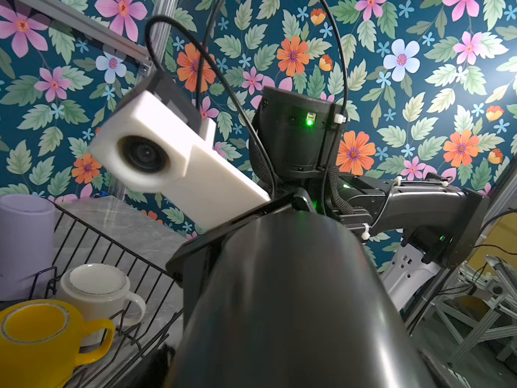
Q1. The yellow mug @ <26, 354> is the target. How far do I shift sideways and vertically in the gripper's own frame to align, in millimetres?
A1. Left: 254 millimeters, down: 124 millimeters

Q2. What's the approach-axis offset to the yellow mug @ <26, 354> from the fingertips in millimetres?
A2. About 99 millimeters

